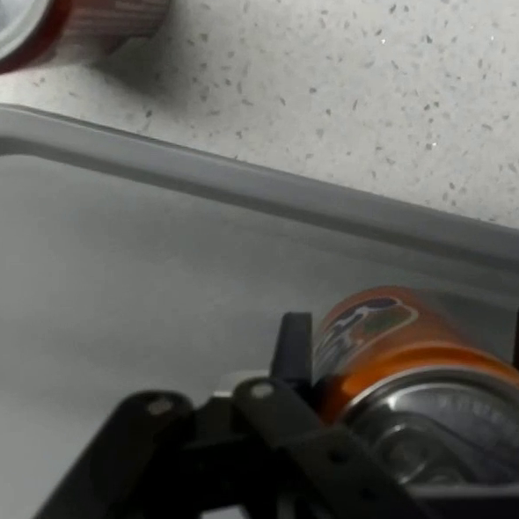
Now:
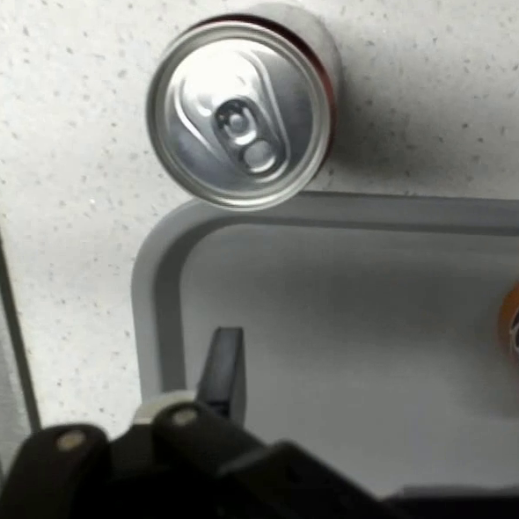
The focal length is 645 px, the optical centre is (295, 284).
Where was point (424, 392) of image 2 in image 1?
hidden
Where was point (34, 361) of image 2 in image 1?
out of view
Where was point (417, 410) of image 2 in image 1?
hidden
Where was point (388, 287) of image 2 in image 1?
[199, 270]
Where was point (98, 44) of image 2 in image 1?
out of view
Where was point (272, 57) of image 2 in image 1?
out of view
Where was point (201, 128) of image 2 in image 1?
out of view
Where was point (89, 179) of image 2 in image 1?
out of view
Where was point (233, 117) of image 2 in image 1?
out of view
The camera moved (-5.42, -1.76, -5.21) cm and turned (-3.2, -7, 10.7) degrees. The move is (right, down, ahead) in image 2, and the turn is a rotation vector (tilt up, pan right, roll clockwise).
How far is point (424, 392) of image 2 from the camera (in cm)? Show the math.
Match in image 1: hidden, so can't triangulate
Depth ≈ 33.9 cm
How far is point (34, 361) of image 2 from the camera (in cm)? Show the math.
Match in image 1: out of view, so can't triangulate
Depth ≈ 35.6 cm
